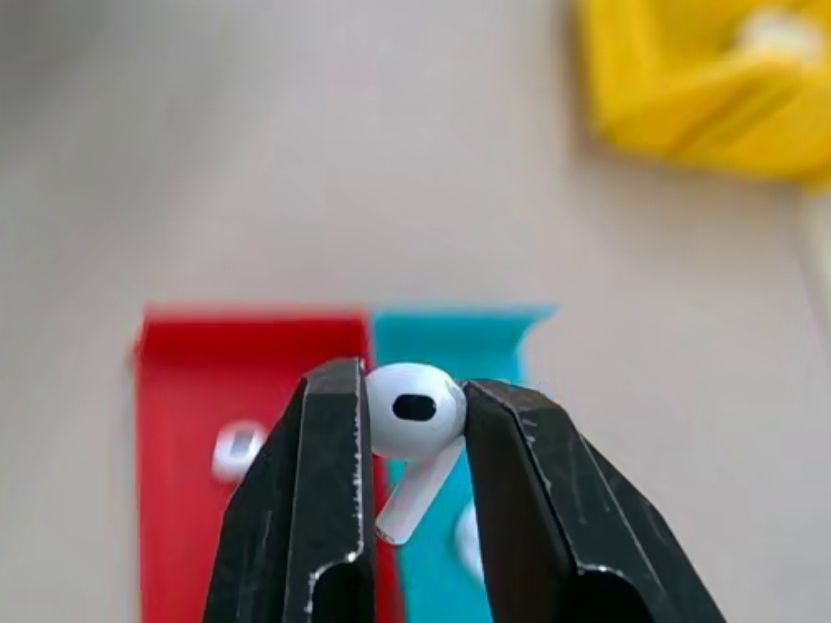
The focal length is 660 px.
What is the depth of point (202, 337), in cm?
21.3
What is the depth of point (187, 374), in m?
0.22
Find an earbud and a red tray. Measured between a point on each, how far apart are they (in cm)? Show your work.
Earbud: pixel (417, 405), depth ≈ 9.6 cm
Red tray: pixel (210, 372), depth ≈ 22.2 cm
Gap across the image ≈ 6.1 cm
Depth gap = 22.2 − 9.6 = 12.6 cm
Distance = √(gap across the image² + depth gap²) = √(6.1² + 12.6²) = 14.0 cm
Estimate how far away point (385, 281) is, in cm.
25.4
